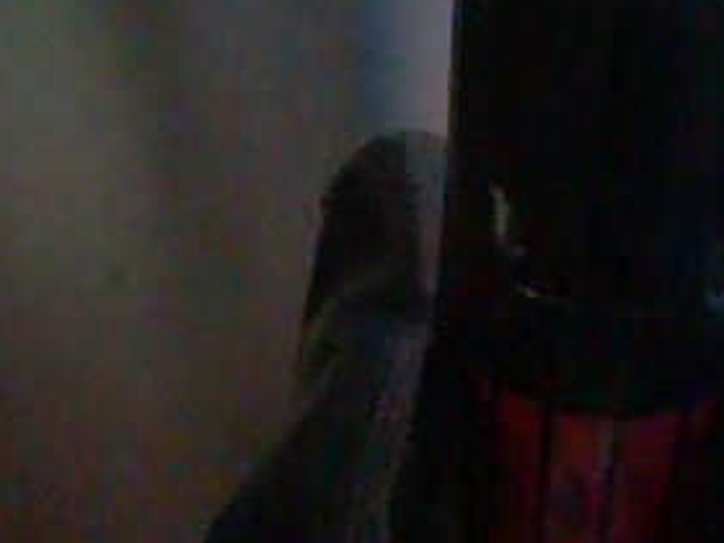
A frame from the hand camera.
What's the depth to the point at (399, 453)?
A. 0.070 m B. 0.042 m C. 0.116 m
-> A
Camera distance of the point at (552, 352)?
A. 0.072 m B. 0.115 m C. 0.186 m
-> A
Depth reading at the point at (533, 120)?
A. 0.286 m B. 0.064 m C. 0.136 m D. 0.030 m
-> B
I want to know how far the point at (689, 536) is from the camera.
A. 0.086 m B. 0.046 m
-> A
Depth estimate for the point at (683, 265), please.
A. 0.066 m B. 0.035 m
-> A
